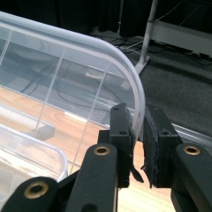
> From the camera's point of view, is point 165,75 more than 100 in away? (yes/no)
no
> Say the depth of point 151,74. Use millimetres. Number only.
1547
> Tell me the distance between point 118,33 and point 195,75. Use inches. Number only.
34.4
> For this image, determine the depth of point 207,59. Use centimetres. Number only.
173.3
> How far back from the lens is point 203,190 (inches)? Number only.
2.0
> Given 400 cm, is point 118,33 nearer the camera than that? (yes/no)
yes
